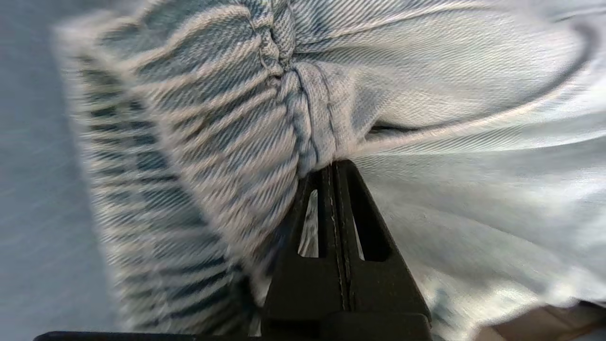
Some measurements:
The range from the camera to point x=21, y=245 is 11.2 cm.
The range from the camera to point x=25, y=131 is 10.4 cm.
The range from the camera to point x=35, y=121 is 10.3 cm.
